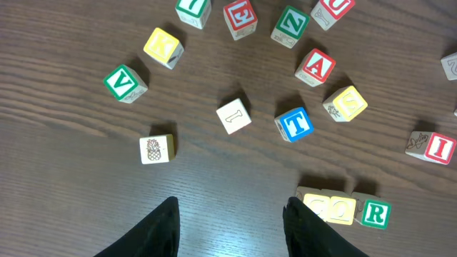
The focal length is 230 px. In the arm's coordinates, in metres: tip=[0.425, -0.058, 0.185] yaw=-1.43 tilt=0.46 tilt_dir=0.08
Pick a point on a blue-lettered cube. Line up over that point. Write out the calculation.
Blue-lettered cube: pixel (294, 124)
Where the gripper would land: (223, 157)
Offset right in the image ≈ 0.077 m
Offset up in the image ≈ 0.041 m
Image right, in the arm's axes = (cos(yaw), sin(yaw)) = (cos(-1.43), sin(-1.43)) = (0.140, -0.990)
Image up, in the arm's axes = (-sin(yaw), cos(yaw)) = (0.990, 0.140)
Move = offset right × image right + offset up × image up = 0.077 × (0.140, -0.990) + 0.041 × (0.990, 0.140) = (0.051, -0.070) m
Goal = tip + move = (0.425, -0.058) + (0.051, -0.070) = (0.476, -0.128) m
Length of the move = √(0.051² + (-0.070)²) = 0.087 m
Lined up already (within 0.02 m)? 0.087 ≥ 0.02, so no
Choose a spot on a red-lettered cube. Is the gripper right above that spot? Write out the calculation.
Red-lettered cube: pixel (318, 64)
Where the gripper would land: (223, 157)
Offset right in the image ≈ 0.103 m
Offset up in the image ≈ 0.108 m
Image right, in the arm's axes = (cos(yaw), sin(yaw)) = (cos(-1.43), sin(-1.43)) = (0.140, -0.990)
Image up, in the arm's axes = (-sin(yaw), cos(yaw)) = (0.990, 0.140)
Move = offset right × image right + offset up × image up = 0.103 × (0.140, -0.990) + 0.108 × (0.990, 0.140) = (0.121, -0.087) m
Goal = tip + move = (0.425, -0.058) + (0.121, -0.087) = (0.546, -0.145) m
Length of the move = √(0.121² + (-0.087)²) = 0.149 m
Lined up (within 0.02 m)? 0.149 ≥ 0.02, so no
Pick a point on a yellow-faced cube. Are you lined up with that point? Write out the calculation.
Yellow-faced cube: pixel (164, 48)
Where the gripper would land: (223, 157)
Offset right in the image ≈ -0.067 m
Offset up in the image ≈ 0.122 m
Image right, in the arm's axes = (cos(yaw), sin(yaw)) = (cos(-1.43), sin(-1.43)) = (0.140, -0.990)
Image up, in the arm's axes = (-sin(yaw), cos(yaw)) = (0.990, 0.140)
Move = offset right × image right + offset up × image up = -0.067 × (0.140, -0.990) + 0.122 × (0.990, 0.140) = (0.111, 0.083) m
Goal = tip + move = (0.425, -0.058) + (0.111, 0.083) = (0.536, 0.025) m
Length of the move = √(0.111² + 0.083²) = 0.139 m
Lined up (within 0.02 m)? 0.139 ≥ 0.02, so no
